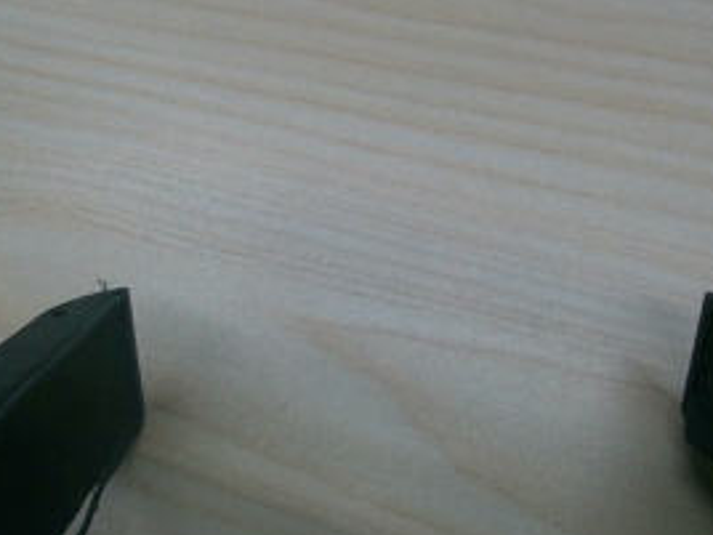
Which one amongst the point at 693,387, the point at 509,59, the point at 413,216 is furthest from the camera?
the point at 509,59

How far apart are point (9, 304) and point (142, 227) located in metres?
0.028

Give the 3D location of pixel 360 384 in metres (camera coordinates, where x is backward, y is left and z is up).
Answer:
(-0.101, -0.001, -0.021)

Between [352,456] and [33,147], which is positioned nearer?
[352,456]

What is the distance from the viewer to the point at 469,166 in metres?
0.123

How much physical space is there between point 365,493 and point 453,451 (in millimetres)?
16

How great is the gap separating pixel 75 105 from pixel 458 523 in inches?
4.66

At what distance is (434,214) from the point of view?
0.386 feet

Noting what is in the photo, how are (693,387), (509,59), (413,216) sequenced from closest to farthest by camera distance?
(693,387)
(413,216)
(509,59)

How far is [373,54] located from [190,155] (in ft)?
0.164

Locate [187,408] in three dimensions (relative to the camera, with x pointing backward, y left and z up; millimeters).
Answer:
(-100, 29, -24)

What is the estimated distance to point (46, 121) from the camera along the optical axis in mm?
129

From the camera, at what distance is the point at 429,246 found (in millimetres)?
114

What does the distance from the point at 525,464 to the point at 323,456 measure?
3.3 cm

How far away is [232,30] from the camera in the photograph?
0.143 metres

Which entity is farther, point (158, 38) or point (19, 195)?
point (158, 38)

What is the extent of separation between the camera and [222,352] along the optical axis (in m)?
0.104

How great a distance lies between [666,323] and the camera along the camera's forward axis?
4.19 inches

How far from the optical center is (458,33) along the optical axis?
14.2 cm

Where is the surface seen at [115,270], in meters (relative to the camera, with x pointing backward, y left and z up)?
(-0.112, 0.047, -0.001)

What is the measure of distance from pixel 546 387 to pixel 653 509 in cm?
2.5

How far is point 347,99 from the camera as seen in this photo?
132 mm

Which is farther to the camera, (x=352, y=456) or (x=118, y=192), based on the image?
(x=118, y=192)
